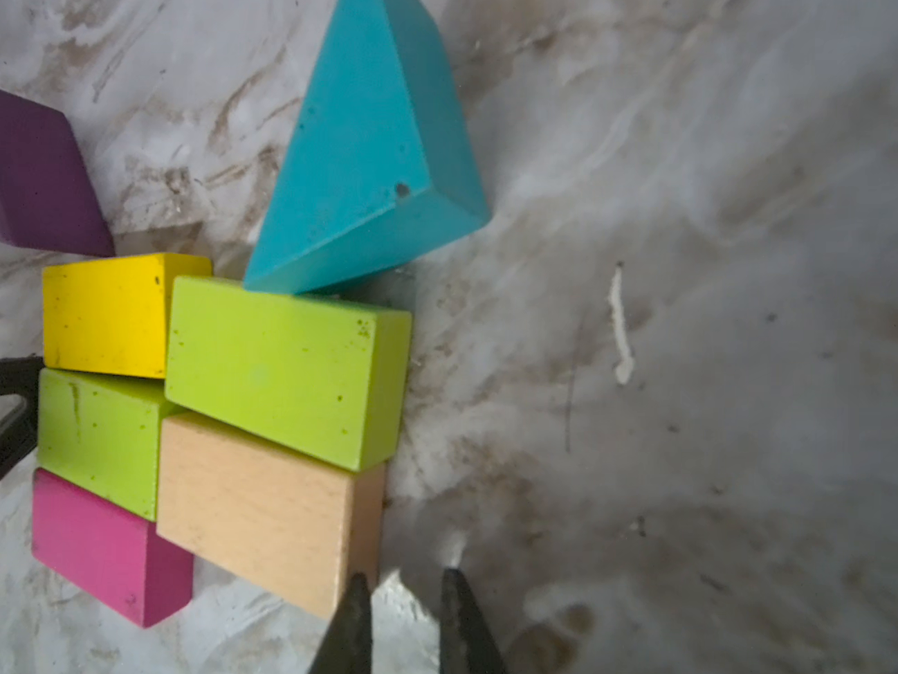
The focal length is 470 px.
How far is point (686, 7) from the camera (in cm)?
7.5
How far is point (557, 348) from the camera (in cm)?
8.6
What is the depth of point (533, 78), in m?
0.087
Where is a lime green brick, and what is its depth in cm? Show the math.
Pixel: (289, 365)
Edges: (272, 440), (298, 296)
Size in the image = sqrt((298 - 272)^2 + (440 - 296)^2) = 146 px
Real size: about 2.9 cm
Depth = focal length * real size / size in the image = 470 * 2.9 / 146 = 9.3 cm
